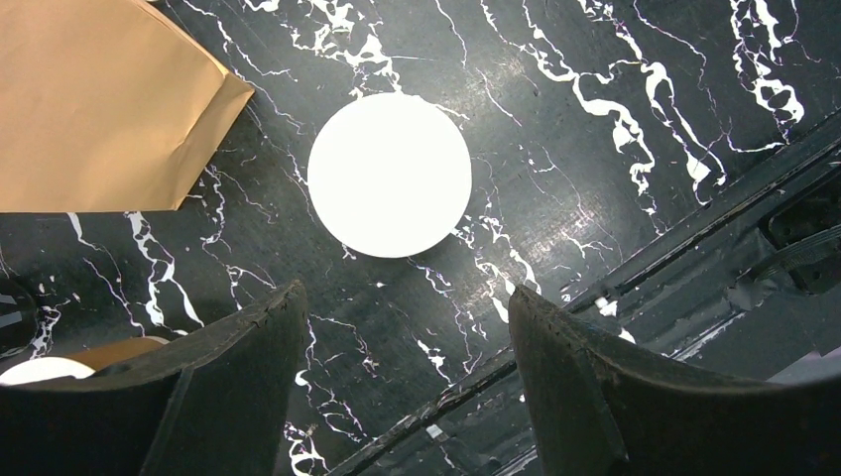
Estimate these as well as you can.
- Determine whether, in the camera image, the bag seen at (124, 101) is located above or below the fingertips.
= above
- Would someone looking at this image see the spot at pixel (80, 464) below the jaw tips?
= yes
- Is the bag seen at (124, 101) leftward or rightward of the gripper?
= left
